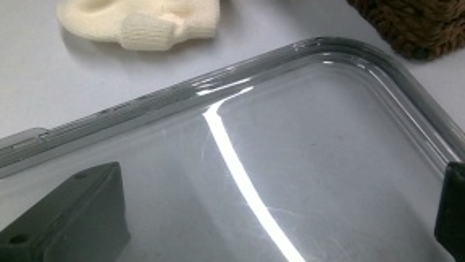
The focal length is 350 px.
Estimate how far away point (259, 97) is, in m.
0.129
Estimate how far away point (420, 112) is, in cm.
12.4
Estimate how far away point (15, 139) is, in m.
0.123
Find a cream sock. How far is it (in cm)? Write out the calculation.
Pixel: (139, 4)
Endpoints: (58, 7), (218, 7)
Apparent span = 218 - 58 = 160 px
Actual span: about 6.4 cm
Distance from the camera = focal length * actual span / apparent span = 350 * 6.4 / 160 = 14.0 cm
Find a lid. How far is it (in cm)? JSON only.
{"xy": [294, 149], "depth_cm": 11.9}
